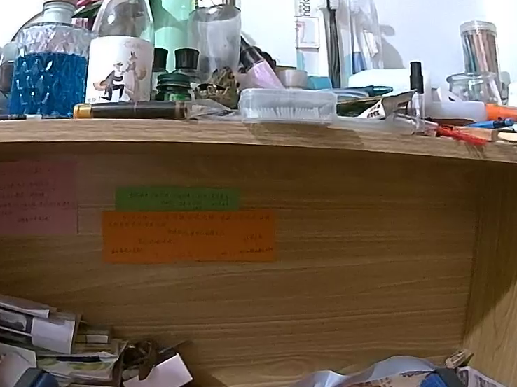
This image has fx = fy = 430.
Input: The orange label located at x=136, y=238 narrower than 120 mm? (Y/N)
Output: Y
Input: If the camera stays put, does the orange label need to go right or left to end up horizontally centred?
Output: Right
